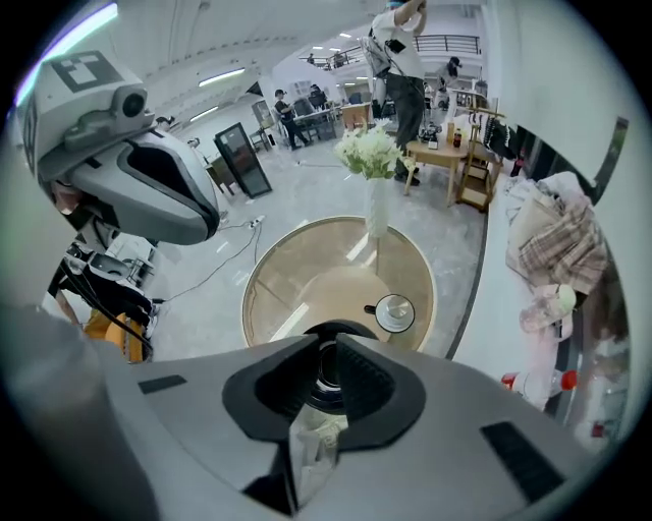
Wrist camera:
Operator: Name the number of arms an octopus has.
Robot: An octopus has eight arms.
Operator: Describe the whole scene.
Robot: A wide-angle view shows a bright indoor space with a round table holding a mug and a vase of pale flowers. A robot arm is at the upper left, and a person in a white top stands beyond the table. Several other people and desks are in the background, and a cluttered white surface with fabric and bottles is on the right.
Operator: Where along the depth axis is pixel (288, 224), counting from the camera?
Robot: 148.5 cm
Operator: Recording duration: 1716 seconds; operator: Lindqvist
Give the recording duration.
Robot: 1716 seconds
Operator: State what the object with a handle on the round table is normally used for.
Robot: Drinking beverages
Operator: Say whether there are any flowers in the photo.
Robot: Yes, there are.
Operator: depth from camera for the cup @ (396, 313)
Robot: 28.9 cm
